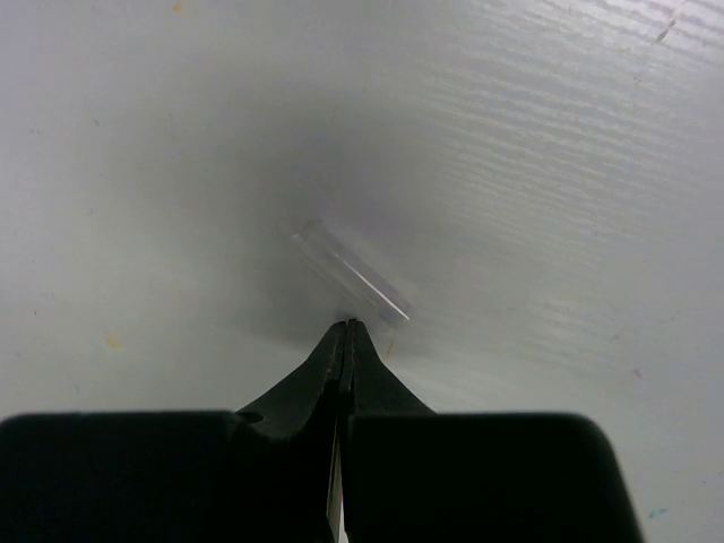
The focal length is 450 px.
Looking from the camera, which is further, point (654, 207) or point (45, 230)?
point (45, 230)

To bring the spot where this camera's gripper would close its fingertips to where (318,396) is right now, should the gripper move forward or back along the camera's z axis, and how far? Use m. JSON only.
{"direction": "back", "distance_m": 0.063}

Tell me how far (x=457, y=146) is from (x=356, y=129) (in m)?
0.029

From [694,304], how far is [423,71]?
10.7 centimetres

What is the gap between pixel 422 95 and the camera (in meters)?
0.121

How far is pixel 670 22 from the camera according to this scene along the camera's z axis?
0.354 ft

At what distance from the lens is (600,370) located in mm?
148

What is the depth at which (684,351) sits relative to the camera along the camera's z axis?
0.142m

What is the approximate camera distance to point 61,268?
15.5cm

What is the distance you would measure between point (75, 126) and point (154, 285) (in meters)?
0.055

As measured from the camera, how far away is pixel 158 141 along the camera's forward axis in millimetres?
134

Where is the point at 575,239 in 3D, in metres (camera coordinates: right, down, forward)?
(0.062, -0.010, 0.131)

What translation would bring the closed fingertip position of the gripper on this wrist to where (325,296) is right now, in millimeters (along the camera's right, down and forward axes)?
(-8, -12, -1)

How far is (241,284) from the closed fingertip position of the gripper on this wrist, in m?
0.039

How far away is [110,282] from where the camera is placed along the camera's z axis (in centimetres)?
15.5

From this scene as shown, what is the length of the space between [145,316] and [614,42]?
166mm

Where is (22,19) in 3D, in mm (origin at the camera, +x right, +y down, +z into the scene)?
(-96, -72, 124)

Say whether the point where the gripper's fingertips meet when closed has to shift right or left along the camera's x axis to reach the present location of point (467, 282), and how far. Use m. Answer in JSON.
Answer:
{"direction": "right", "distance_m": 0.038}

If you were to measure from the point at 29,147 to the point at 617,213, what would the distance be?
0.180m

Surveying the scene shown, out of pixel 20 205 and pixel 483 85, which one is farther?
pixel 20 205

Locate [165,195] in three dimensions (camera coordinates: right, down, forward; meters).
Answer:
(-0.063, -0.025, 0.140)

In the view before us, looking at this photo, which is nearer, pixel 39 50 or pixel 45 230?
pixel 39 50

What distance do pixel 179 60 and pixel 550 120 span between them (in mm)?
104

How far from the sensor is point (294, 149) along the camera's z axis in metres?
0.130

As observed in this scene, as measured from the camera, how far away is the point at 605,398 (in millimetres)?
152
